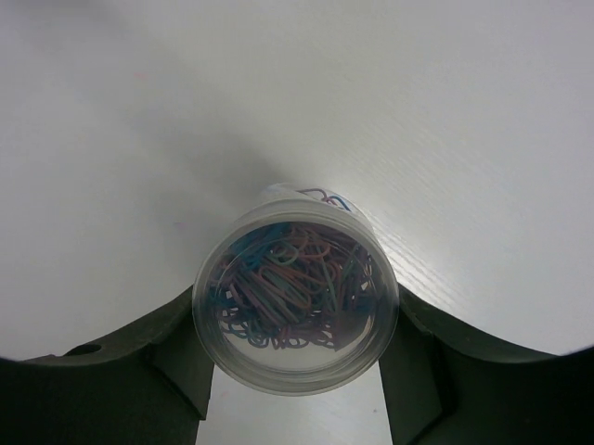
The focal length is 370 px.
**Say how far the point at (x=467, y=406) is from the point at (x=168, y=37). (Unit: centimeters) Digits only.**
27.6

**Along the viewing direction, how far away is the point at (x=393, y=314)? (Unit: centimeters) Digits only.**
11.1

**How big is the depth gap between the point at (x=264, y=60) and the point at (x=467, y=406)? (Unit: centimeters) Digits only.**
18.9

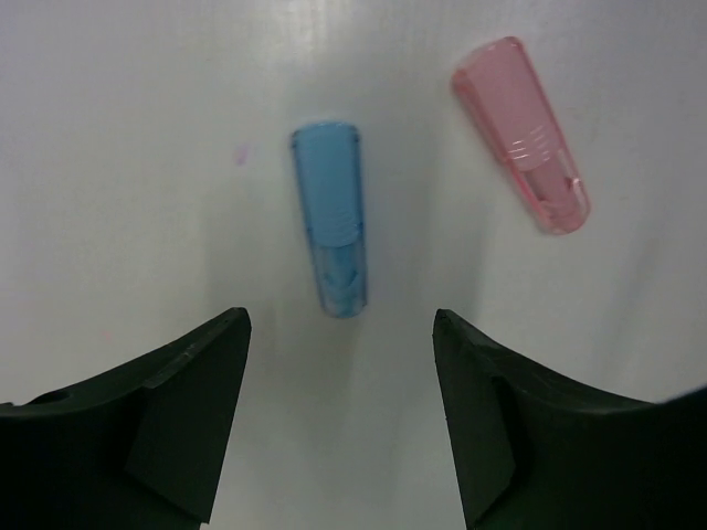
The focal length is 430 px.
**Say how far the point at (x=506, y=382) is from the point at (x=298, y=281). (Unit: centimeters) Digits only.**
12.6

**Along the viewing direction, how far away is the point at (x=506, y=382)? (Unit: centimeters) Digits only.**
8.3

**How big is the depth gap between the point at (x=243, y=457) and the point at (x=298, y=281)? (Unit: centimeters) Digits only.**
3.9

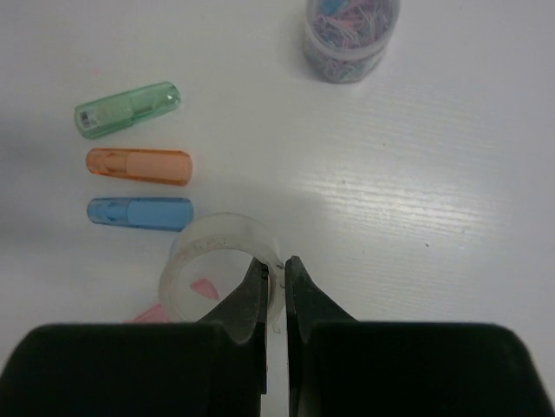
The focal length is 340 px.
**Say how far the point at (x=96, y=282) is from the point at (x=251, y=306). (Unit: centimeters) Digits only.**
23.9

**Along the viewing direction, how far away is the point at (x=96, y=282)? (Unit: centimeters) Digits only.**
27.8

